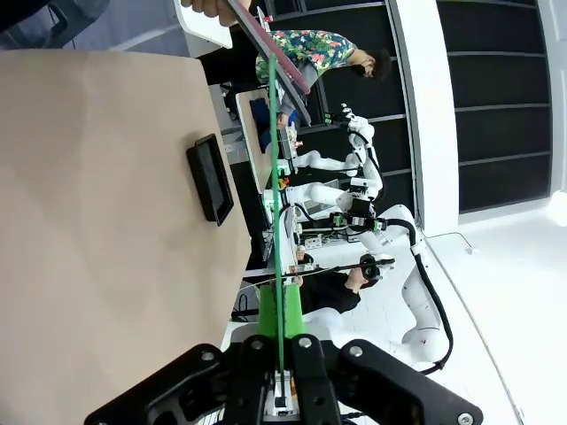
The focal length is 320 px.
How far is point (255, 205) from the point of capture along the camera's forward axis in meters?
1.906

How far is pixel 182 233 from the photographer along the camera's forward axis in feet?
1.850

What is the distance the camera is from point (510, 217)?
452.0cm

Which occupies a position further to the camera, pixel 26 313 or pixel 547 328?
pixel 547 328

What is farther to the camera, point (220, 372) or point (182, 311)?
point (182, 311)

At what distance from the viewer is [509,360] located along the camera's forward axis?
2294 mm

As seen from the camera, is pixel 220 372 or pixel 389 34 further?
pixel 389 34

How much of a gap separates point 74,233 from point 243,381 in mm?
299

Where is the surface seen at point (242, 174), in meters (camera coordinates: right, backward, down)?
(-0.292, -2.293, -0.307)

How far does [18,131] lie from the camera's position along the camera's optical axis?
0.730 feet

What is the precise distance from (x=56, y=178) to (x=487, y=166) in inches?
218.78

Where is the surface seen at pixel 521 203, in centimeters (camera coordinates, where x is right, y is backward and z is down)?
(425.8, -460.9, -25.4)

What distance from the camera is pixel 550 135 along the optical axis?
13.411ft

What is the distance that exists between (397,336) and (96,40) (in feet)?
12.295

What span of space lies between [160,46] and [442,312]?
2.637m

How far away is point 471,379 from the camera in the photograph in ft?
7.561

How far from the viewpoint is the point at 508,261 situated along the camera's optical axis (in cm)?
358.7

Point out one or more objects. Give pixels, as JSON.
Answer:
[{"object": "PCB", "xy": [275, 212]}]
